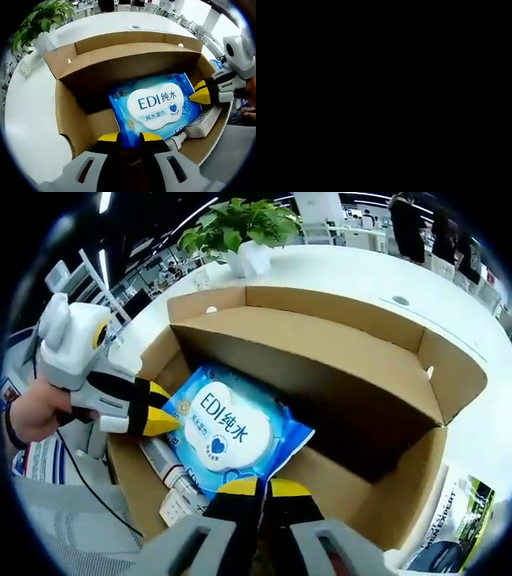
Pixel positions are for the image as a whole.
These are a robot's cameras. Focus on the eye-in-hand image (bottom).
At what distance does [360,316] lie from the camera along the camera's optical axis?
17.4 centimetres

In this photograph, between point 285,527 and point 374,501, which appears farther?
point 374,501

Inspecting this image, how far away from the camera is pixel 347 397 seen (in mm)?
93

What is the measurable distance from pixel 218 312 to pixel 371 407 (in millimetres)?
244

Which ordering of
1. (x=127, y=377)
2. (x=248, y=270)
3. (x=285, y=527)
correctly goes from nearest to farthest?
(x=285, y=527), (x=127, y=377), (x=248, y=270)

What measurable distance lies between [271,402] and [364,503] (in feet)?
0.409

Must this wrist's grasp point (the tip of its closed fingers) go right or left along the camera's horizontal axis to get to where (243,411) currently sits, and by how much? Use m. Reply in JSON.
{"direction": "left", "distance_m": 0.029}

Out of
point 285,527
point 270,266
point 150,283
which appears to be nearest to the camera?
point 285,527

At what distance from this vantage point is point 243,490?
8.6 centimetres

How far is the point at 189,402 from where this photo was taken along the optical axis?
18.1 cm

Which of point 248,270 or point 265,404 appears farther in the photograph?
point 248,270

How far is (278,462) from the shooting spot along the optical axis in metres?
0.114

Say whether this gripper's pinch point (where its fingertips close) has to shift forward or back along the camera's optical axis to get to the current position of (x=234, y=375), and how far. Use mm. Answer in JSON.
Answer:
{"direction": "forward", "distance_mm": 46}

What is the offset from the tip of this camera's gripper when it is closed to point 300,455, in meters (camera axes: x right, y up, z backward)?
(0.023, 0.001, -0.020)

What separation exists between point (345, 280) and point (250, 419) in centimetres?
40.5

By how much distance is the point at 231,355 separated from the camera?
5.96 inches

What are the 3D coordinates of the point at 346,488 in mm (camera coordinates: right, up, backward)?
(72, -79, -119)

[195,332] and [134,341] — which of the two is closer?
[195,332]

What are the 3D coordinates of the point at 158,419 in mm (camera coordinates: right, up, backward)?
(-107, -23, -148)

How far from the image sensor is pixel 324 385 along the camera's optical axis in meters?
0.100

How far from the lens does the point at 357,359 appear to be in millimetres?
95

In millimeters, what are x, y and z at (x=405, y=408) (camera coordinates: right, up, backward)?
(73, -6, -64)

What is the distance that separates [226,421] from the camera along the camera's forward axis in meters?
0.151

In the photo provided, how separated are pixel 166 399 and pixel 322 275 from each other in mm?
455

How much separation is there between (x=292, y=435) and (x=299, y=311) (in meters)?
0.192

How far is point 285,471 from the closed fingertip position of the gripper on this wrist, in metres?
0.022
